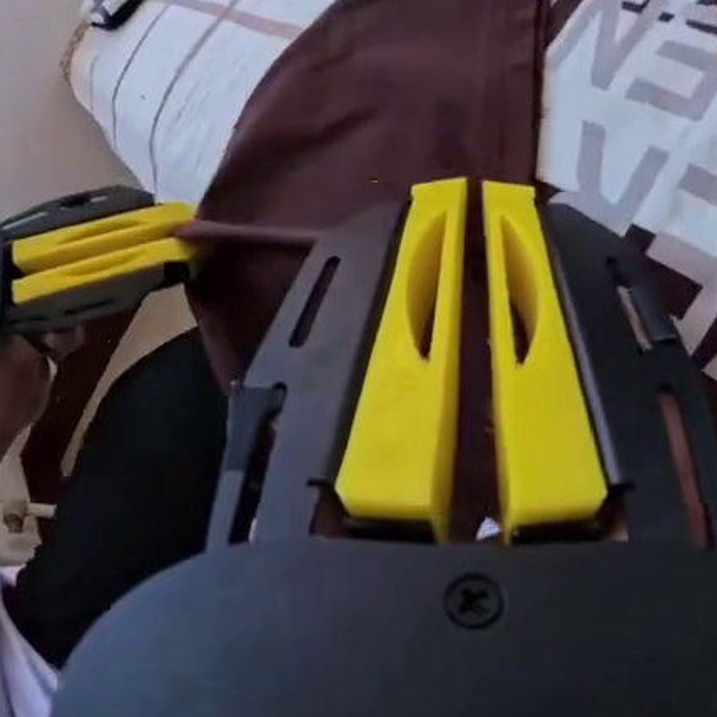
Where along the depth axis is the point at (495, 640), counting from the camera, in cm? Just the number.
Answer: 4.8
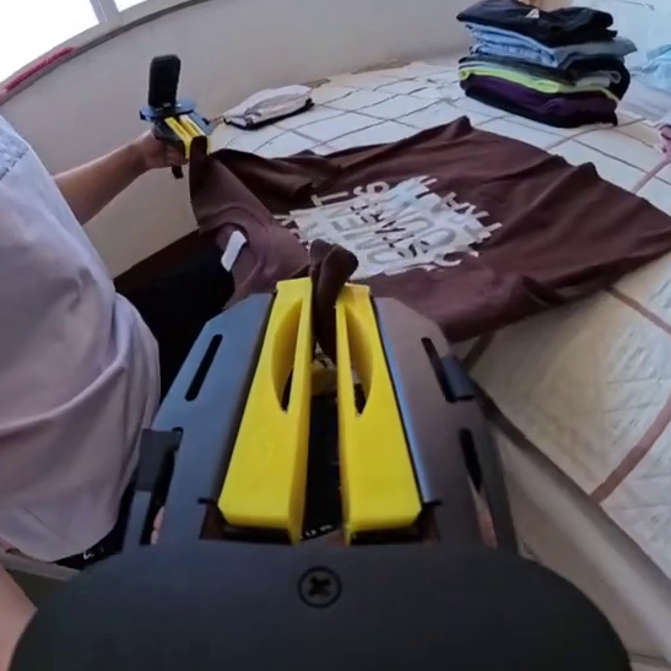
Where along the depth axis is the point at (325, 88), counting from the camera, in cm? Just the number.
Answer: 107.5
